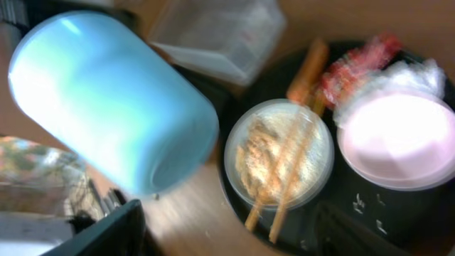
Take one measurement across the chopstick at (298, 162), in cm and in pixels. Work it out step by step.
Physical size ≈ 25.2 cm
Endpoints: (271, 241), (322, 95)
Apparent size = √((322 − 271)² + (241 − 95)²) = 155 px
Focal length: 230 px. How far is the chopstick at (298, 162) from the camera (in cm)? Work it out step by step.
Depth = focal length × physical size / apparent size = 230 × 25.2 / 155 = 37.4 cm
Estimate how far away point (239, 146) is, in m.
0.449
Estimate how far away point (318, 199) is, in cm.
34.3
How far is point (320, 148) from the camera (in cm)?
36.2
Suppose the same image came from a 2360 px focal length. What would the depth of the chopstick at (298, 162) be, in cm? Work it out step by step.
Depth = focal length × physical size / apparent size = 2360 × 25.2 / 155 = 383.7 cm
